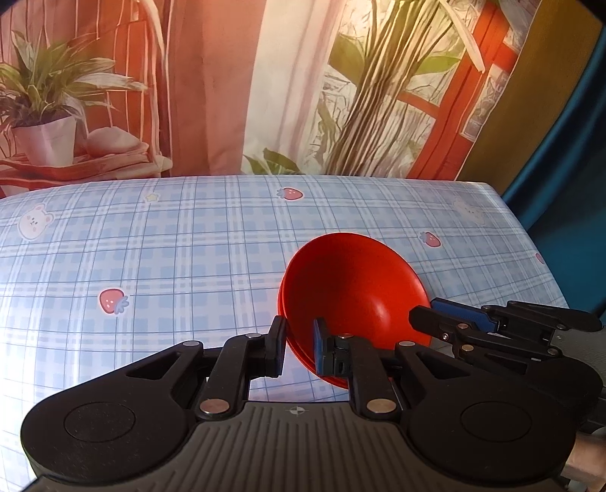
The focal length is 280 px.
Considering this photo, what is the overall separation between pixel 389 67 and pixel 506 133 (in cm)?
31.7

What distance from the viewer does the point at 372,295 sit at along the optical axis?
0.22 metres

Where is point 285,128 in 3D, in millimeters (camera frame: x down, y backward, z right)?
(-176, -368, -17)

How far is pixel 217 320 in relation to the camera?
0.21 meters

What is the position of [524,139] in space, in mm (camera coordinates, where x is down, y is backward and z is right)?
(-254, -431, 498)

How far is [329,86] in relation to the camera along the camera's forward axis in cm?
32.0

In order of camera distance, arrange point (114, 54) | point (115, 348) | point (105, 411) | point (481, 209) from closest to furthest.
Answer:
point (105, 411) < point (115, 348) < point (114, 54) < point (481, 209)

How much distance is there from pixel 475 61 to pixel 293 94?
277mm

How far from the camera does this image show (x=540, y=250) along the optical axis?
1.304ft

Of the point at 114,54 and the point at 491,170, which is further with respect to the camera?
the point at 491,170

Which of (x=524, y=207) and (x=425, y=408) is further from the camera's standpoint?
(x=524, y=207)

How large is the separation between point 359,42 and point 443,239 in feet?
0.88

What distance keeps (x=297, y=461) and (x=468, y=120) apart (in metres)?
0.49

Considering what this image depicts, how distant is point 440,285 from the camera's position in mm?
278

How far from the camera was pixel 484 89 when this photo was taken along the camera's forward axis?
0.31 meters

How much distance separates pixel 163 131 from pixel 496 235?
0.52 metres

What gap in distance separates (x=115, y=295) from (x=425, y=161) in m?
0.47

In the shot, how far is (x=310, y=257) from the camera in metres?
0.19

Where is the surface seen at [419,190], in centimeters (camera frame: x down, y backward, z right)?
(-9.6, -38.6, 18.2)

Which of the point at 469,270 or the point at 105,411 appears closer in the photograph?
the point at 105,411

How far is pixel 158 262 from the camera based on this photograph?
0.23 meters

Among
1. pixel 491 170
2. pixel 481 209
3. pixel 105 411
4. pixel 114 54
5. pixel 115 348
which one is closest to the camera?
pixel 105 411

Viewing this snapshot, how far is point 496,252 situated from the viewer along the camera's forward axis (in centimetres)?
33.7
